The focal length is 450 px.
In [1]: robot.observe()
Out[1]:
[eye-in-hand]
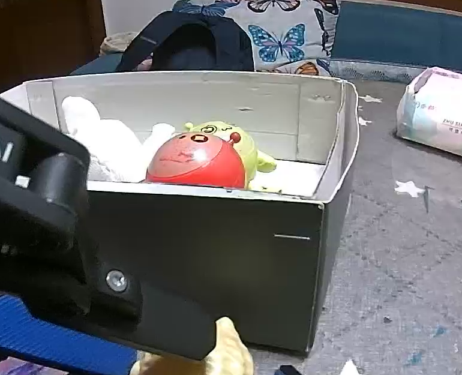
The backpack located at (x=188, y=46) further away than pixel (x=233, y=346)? Yes.
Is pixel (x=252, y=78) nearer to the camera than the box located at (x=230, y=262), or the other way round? The box located at (x=230, y=262).
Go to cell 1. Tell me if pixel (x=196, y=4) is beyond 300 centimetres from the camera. No.
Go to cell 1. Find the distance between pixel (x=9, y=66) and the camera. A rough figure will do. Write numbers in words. Two hundred thirty-three centimetres.
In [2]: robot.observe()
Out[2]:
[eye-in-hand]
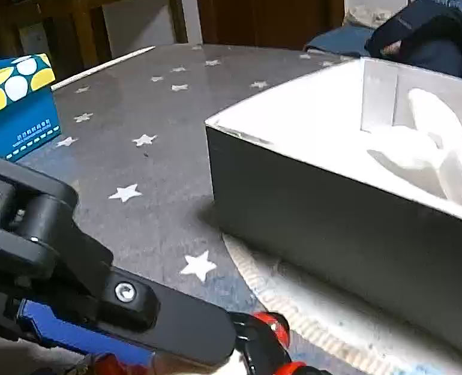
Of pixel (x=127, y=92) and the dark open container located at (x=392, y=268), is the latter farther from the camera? No.
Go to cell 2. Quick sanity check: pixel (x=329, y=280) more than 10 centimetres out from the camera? Yes.
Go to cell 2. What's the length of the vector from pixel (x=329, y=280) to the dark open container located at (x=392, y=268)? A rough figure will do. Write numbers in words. Four centimetres.
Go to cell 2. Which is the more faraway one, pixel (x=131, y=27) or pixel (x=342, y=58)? Pixel (x=131, y=27).
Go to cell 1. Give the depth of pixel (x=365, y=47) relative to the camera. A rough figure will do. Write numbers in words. One hundred seventy-five centimetres.
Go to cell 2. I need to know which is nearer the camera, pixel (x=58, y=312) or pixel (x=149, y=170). Pixel (x=58, y=312).
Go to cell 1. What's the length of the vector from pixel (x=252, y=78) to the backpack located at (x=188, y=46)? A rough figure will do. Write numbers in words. One hundred eight centimetres.
